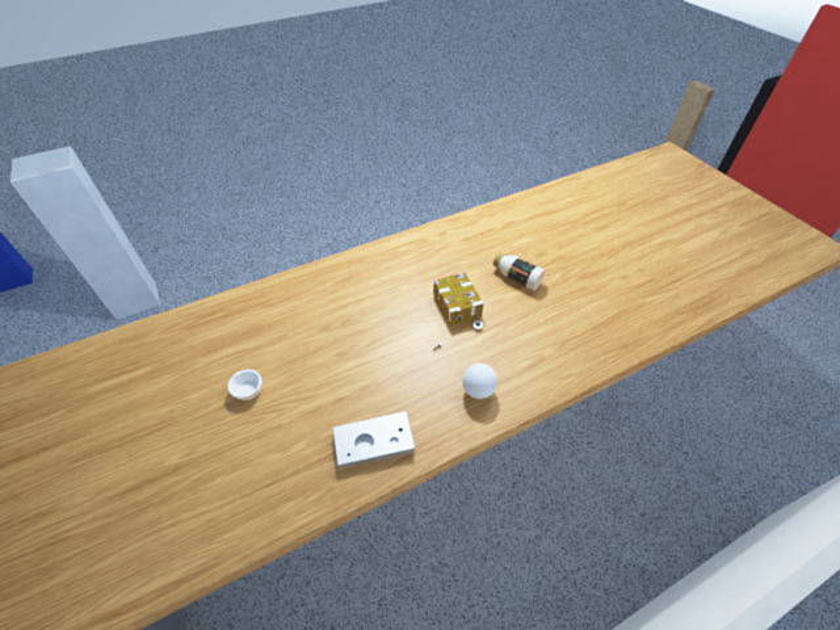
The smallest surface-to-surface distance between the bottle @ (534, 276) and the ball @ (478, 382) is 222 mm.
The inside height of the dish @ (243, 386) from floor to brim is 19 mm.
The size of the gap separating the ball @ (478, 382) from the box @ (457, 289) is 117 mm.
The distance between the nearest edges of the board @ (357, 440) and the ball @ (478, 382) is 102 mm.
